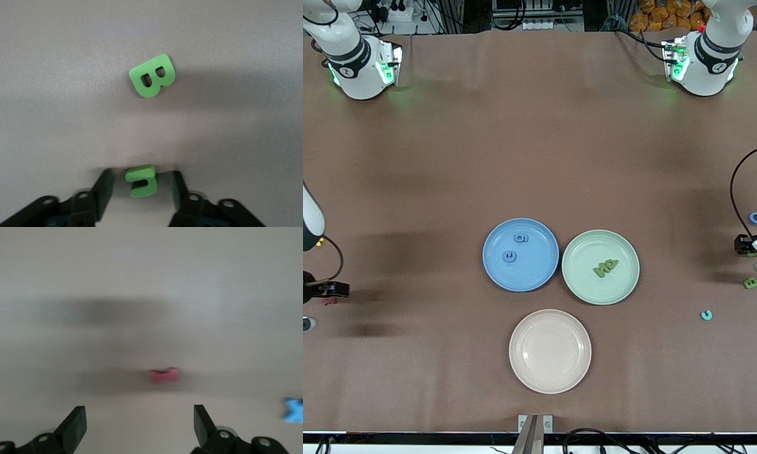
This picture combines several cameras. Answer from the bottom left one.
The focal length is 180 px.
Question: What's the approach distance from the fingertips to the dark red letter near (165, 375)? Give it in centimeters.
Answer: That'd be 6.4 cm.

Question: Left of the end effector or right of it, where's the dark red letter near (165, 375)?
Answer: From what I can see, right.

